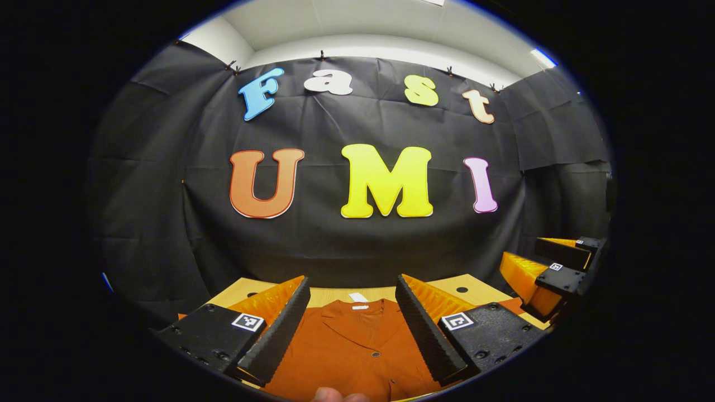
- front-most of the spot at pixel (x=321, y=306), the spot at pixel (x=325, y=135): the spot at pixel (x=321, y=306)
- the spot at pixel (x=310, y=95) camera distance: 60.8 centimetres
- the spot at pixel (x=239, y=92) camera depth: 57.1 centimetres
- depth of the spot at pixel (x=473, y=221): 63.3 centimetres
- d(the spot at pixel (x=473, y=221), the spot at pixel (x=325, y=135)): 71.0 centimetres
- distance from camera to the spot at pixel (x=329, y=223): 59.7 centimetres
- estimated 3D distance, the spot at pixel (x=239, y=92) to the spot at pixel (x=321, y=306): 112.8 centimetres
